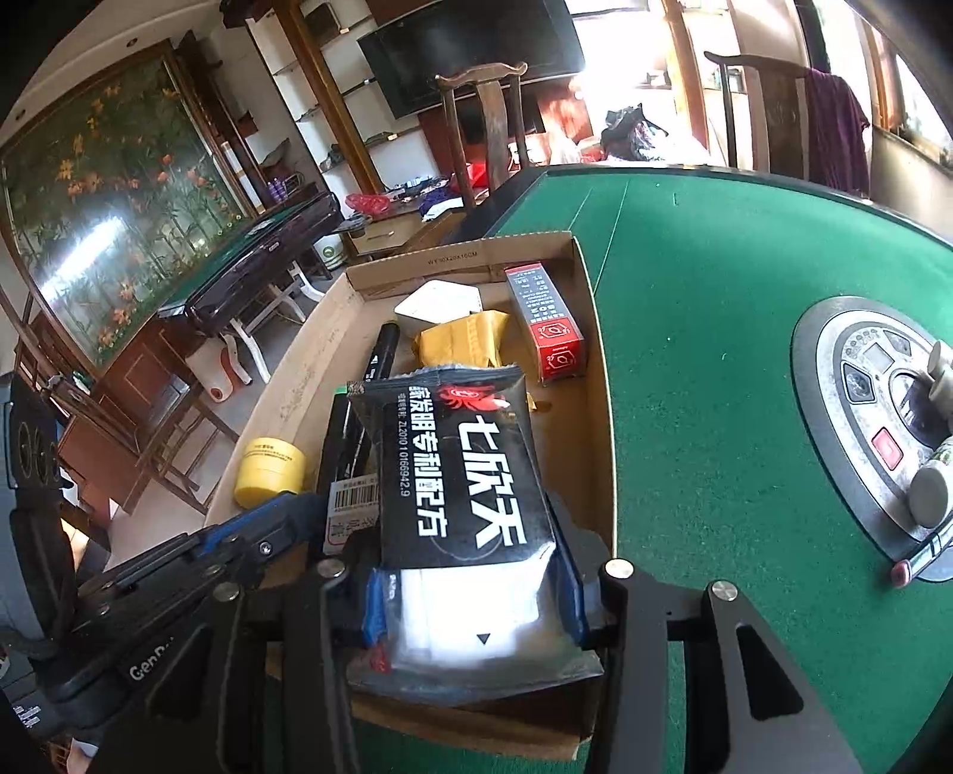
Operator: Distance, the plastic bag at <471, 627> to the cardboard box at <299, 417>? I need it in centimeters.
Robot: 21.4
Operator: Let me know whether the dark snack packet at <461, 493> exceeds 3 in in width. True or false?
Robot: False
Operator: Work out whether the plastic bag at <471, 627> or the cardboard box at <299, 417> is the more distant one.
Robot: cardboard box
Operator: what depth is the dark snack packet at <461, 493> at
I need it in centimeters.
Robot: 10.0
